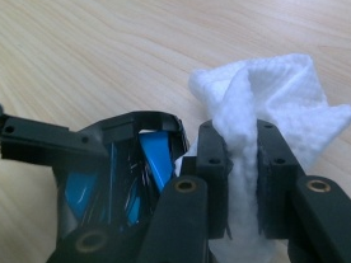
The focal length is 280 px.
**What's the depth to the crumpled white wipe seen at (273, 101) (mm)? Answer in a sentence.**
Relative to the camera, the crumpled white wipe seen at (273, 101) sits at a depth of 95 mm.

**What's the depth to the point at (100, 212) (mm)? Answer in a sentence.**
Relative to the camera, the point at (100, 212) sits at a depth of 125 mm.

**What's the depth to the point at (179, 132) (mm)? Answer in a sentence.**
Relative to the camera, the point at (179, 132) sits at a depth of 125 mm.

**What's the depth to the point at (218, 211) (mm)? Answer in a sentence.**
Relative to the camera, the point at (218, 211) sits at a depth of 71 mm.

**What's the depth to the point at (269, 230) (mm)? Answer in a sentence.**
Relative to the camera, the point at (269, 230) sits at a depth of 69 mm.

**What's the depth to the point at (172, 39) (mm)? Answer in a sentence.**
Relative to the camera, the point at (172, 39) sits at a depth of 212 mm.

